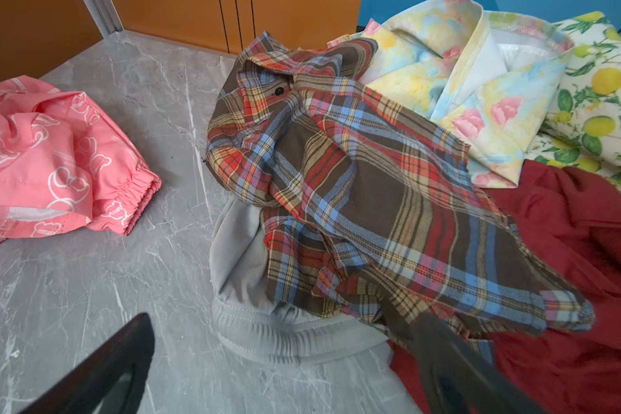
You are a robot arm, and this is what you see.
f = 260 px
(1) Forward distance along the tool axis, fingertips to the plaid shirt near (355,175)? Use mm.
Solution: 122 mm along the approach axis.
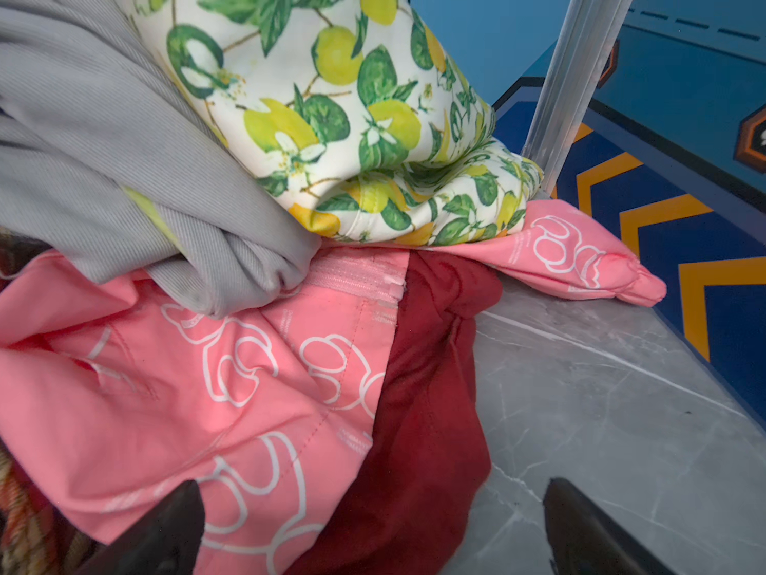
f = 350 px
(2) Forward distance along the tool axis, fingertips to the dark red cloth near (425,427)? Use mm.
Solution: 53 mm along the approach axis.
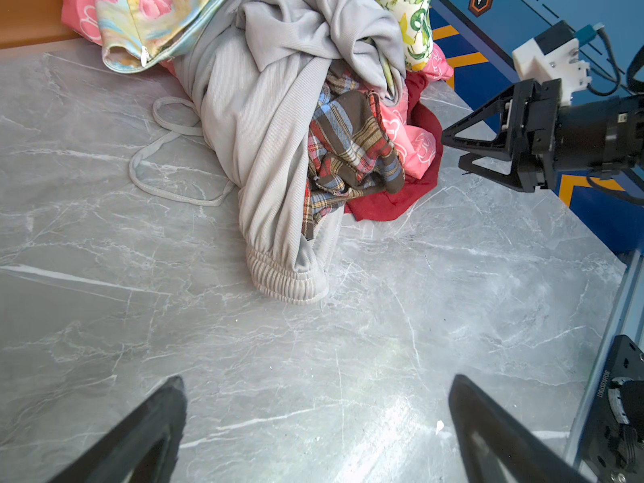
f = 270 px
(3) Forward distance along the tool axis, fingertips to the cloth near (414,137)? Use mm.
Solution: 315 mm along the approach axis.
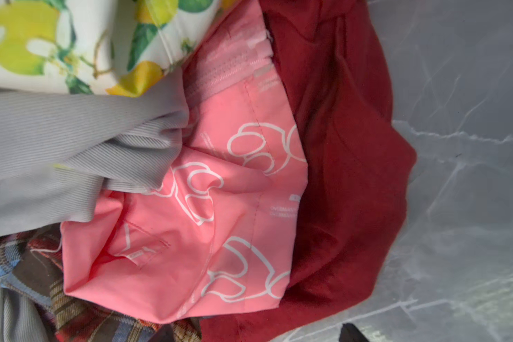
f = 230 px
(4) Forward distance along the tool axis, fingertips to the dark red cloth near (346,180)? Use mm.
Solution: 48 mm along the approach axis.
